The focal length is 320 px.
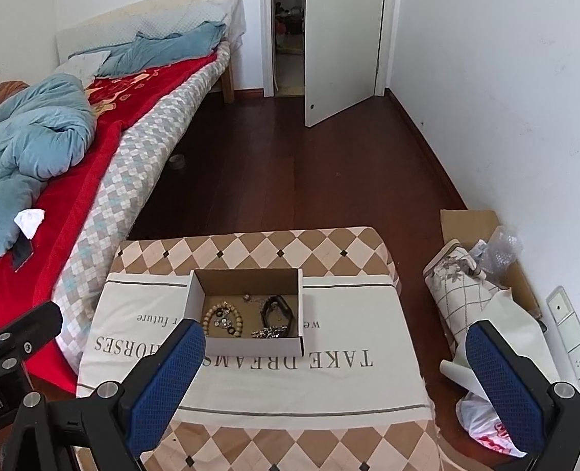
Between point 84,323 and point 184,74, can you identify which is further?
point 184,74

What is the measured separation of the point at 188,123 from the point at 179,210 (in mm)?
408

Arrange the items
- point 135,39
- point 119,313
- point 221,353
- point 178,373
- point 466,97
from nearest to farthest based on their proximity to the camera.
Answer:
1. point 178,373
2. point 221,353
3. point 119,313
4. point 466,97
5. point 135,39

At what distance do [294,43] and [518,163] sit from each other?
12.065 feet

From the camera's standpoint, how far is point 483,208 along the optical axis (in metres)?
1.059

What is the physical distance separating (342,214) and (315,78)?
0.909 metres

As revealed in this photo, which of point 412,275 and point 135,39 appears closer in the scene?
point 412,275

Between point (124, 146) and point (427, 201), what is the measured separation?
128.2 centimetres

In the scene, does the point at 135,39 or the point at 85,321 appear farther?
the point at 135,39

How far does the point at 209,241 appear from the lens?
63.8 cm

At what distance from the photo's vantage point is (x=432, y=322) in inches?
37.32

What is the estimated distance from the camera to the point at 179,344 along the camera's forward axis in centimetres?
9.6

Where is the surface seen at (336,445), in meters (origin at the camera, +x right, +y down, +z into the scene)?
(0.053, 0.289, 0.359)

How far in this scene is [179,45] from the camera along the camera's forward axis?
63.69 inches

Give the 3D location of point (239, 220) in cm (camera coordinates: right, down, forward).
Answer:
(-21.6, -6.2, 133.8)

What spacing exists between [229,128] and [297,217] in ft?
3.182

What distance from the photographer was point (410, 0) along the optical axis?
1.478 meters

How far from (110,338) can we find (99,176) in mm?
499

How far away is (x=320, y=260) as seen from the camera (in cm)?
58.8

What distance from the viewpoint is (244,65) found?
2103mm

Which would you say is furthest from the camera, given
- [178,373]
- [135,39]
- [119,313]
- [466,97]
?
[135,39]

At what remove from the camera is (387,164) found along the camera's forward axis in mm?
1585

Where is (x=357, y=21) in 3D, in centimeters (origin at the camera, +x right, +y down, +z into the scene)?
(38.2, -137.5, 164.8)
